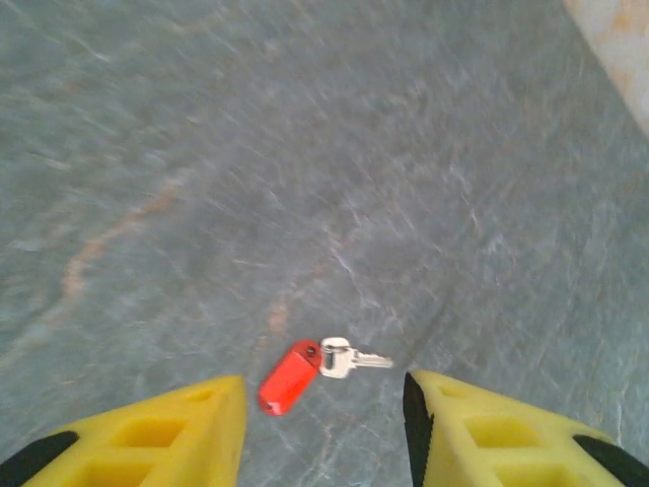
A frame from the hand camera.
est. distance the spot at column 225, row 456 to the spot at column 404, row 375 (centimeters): 20.9
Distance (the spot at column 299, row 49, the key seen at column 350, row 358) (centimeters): 24.3
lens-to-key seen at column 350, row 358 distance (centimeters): 25.4
